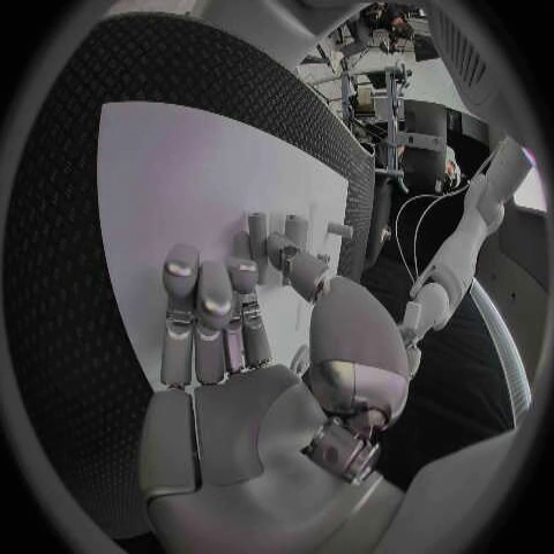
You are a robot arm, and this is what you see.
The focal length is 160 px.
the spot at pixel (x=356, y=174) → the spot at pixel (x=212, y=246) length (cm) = 39.1
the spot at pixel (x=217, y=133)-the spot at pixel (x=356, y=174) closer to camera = spot at pixel (x=217, y=133)
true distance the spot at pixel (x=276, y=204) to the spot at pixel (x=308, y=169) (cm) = 7.5
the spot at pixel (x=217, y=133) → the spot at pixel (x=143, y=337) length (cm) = 14.4
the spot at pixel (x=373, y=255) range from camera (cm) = 122.8
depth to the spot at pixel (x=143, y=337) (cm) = 9.4
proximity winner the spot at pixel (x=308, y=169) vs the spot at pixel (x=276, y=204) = spot at pixel (x=276, y=204)
